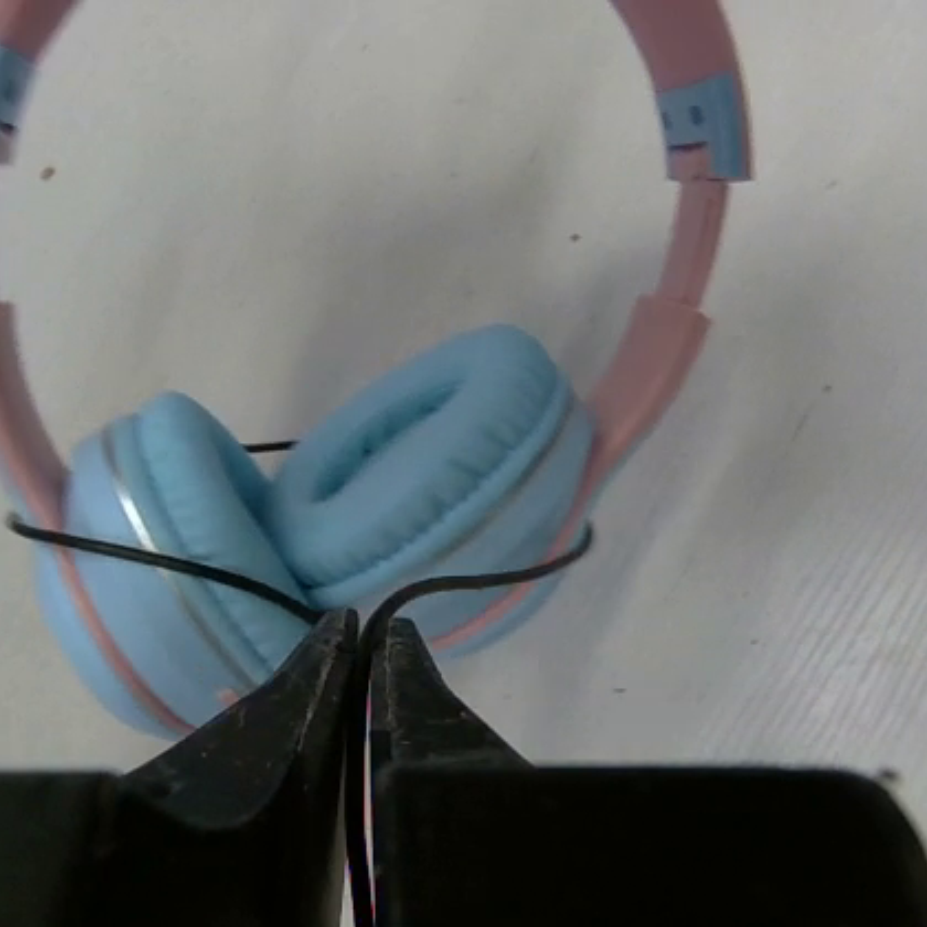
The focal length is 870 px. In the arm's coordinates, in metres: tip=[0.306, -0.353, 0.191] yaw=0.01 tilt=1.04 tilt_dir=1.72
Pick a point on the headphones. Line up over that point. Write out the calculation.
Headphones: at (427, 460)
Going straight down, the gripper lands at: (495, 649)
Gap right in the image ≈ -0.002 m
Gap up in the image ≈ 0.045 m
Image right, in the arm's axes = (cos(yaw), sin(yaw)) = (cos(0.01), sin(0.01)) = (1.000, 0.010)
Image up, in the arm's axes = (-sin(yaw), cos(yaw)) = (-0.010, 1.000)
Move = gap right × image right + gap up × image up = -0.002 × (1.000, 0.010) + 0.045 × (-0.010, 1.000) = (-0.002, 0.045) m
Goal = tip + move = (0.306, -0.353) + (-0.002, 0.045) = (0.304, -0.308) m
Length of the move = √((-0.002)² + 0.045²) = 0.045 m
Lined up already (within 0.02 m)? 0.045 ≥ 0.02, so no
